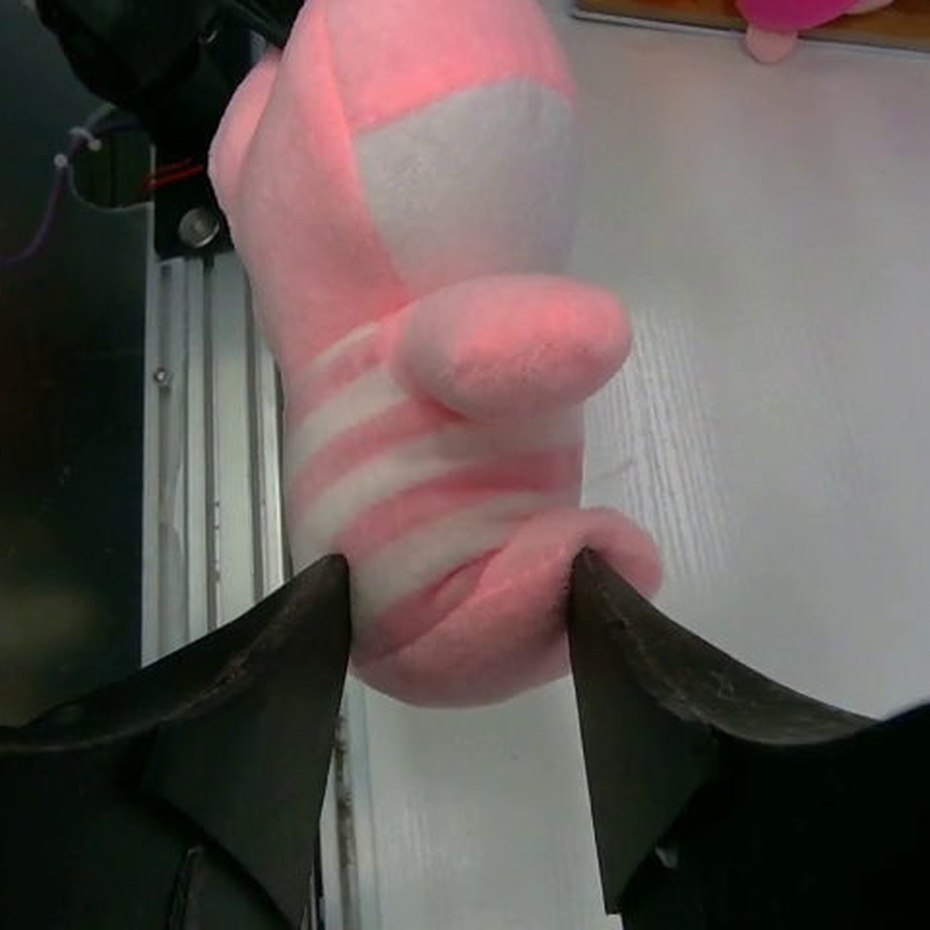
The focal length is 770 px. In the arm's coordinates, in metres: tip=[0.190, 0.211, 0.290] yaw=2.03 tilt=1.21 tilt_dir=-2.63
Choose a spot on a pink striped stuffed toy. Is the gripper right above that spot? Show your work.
Pink striped stuffed toy: pixel (394, 155)
Where the gripper would land: (459, 569)
Gap right in the image ≈ -0.005 m
Gap up in the image ≈ 0.068 m
Image right, in the arm's axes = (cos(yaw), sin(yaw)) = (cos(2.03), sin(2.03)) = (-0.443, 0.896)
Image up, in the arm's axes = (-sin(yaw), cos(yaw)) = (-0.896, -0.443)
Move = gap right × image right + gap up × image up = -0.005 × (-0.443, 0.896) + 0.068 × (-0.896, -0.443) = (-0.059, -0.035) m
Target = tip + move = (0.190, 0.211) + (-0.059, -0.035) = (0.131, 0.176) m
Distance to move = √((-0.059)² + (-0.035)²) = 0.069 m
Lined up (within 0.02 m)? 0.069 ≥ 0.02, so no
